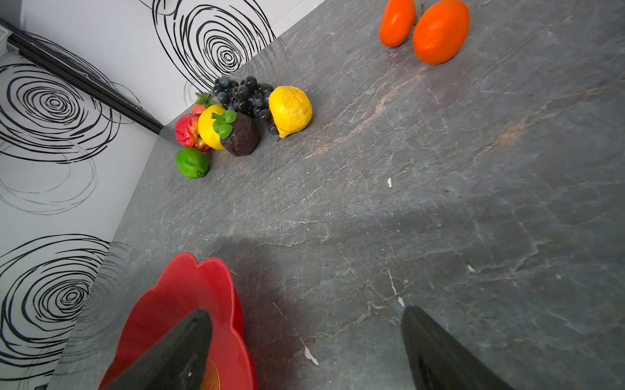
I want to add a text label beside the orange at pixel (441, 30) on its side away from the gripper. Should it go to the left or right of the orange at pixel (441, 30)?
Right.
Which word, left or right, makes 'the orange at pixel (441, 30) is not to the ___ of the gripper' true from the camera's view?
Left.
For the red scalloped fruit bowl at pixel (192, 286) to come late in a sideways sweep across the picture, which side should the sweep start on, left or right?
Right.
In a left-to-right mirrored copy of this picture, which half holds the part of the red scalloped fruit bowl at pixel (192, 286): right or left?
Right.
